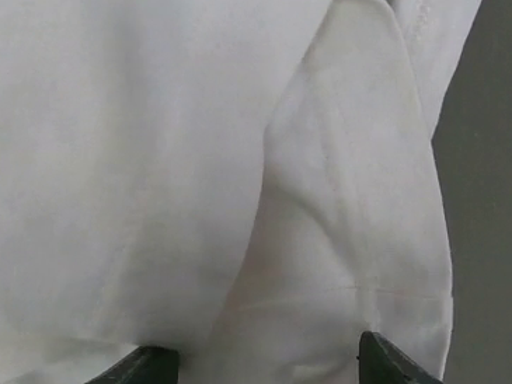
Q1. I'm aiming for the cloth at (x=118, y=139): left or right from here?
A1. Left, judging by the image.

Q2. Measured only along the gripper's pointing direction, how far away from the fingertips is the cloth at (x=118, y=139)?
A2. The cloth at (x=118, y=139): 2.3 centimeters.

